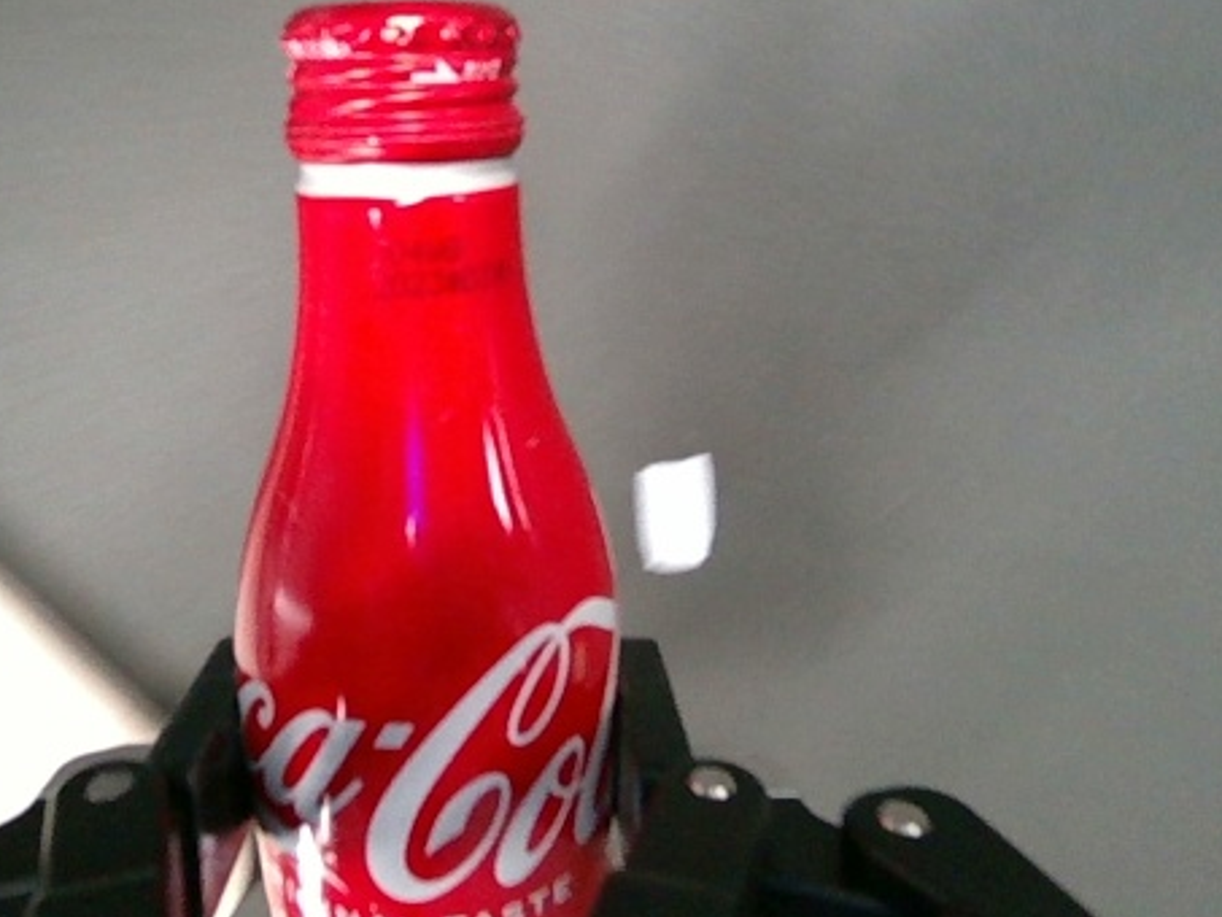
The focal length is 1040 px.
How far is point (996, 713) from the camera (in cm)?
28.5
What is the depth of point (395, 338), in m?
0.120
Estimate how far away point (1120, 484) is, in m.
0.272
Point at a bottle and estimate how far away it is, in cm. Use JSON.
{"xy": [427, 589], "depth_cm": 12.0}
